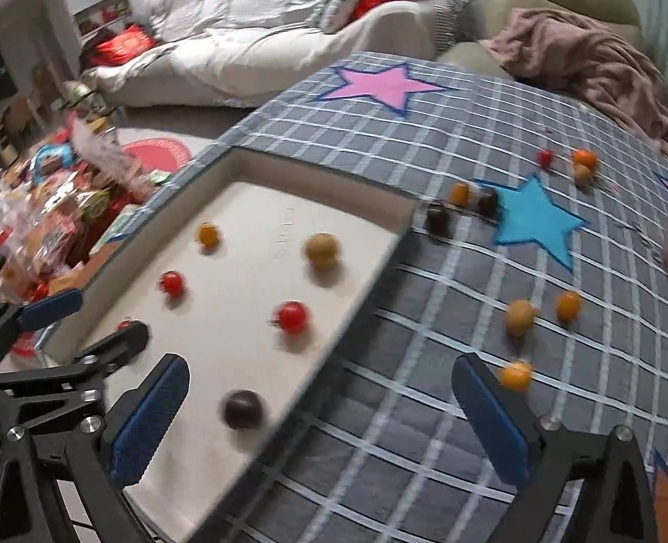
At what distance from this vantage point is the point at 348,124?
0.368 meters

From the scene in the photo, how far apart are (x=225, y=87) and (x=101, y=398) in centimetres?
148.7

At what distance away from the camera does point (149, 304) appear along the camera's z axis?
0.233m

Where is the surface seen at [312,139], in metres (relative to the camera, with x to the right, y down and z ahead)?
(-0.025, -0.158, 0.354)

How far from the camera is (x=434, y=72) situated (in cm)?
47.3

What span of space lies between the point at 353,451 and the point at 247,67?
4.462ft

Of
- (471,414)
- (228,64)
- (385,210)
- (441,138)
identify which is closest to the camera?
(471,414)

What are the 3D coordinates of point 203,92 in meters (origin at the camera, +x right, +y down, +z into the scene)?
(-0.647, -0.907, 1.299)

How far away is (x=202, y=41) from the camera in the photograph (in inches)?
49.08

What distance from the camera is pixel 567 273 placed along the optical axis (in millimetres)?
217

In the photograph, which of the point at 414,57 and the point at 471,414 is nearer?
the point at 471,414

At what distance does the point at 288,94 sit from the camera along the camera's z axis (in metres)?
0.436

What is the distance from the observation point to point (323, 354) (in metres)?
0.168

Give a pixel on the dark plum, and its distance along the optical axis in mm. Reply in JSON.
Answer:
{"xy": [242, 409], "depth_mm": 161}

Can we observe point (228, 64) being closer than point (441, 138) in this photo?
No

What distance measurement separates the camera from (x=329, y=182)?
272mm

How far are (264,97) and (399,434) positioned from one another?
4.398 ft

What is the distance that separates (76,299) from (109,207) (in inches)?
19.79
